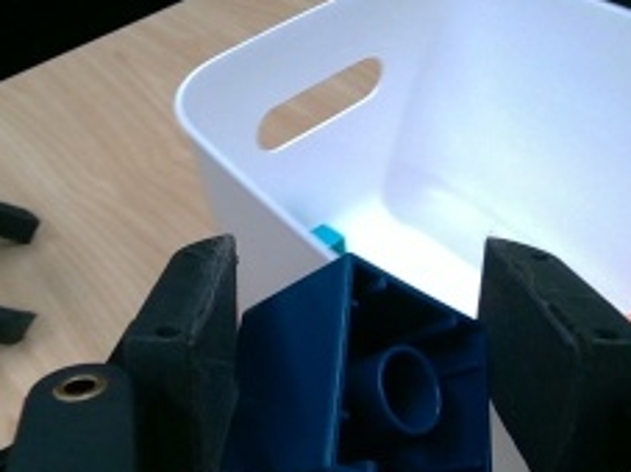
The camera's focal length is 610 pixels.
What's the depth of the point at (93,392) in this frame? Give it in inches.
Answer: The point at (93,392) sits about 2.6 in away.
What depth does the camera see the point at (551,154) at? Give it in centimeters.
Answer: It's roughly 32.1 cm from the lens.
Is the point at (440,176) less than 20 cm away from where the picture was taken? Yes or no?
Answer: no
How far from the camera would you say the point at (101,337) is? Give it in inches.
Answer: Roughly 13.5 in.
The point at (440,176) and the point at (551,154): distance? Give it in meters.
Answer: About 0.077 m.
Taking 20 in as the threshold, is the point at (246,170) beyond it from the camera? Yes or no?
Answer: no
